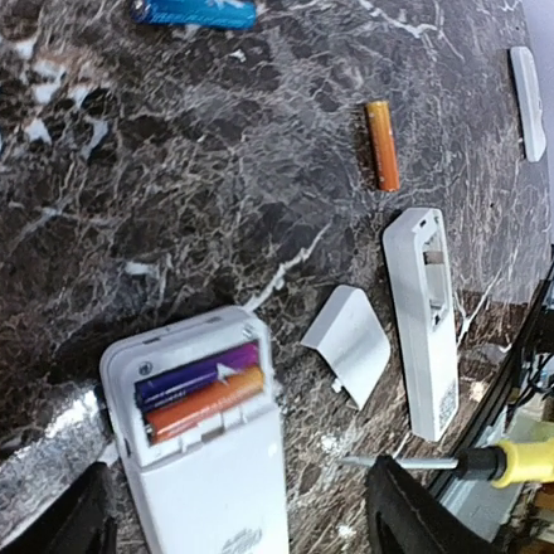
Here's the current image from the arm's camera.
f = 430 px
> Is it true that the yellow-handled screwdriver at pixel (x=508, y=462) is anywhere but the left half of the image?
yes
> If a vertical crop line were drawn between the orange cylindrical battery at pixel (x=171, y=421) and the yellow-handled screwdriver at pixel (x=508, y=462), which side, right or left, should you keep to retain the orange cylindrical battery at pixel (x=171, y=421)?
left
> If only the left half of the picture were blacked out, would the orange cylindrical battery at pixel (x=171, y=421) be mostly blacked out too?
yes
